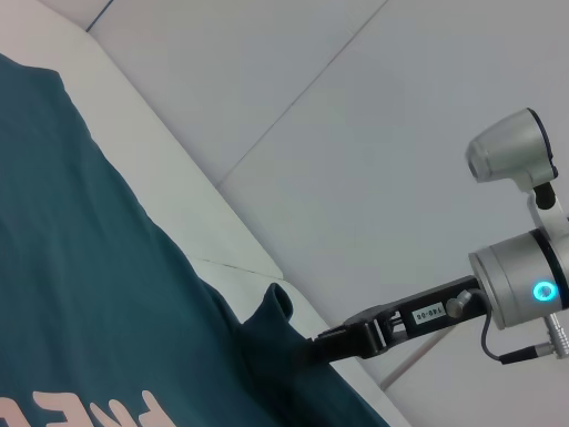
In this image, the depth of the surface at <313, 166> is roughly 36.8 in.
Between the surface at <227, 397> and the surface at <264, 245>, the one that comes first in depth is the surface at <227, 397>.
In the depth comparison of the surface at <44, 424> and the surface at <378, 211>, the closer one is the surface at <44, 424>.
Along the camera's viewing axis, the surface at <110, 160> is 28.8 in out.
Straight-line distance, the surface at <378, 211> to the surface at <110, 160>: 13.9 in.
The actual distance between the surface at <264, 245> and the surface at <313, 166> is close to 5.1 in.
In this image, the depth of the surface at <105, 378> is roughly 16.1 in.
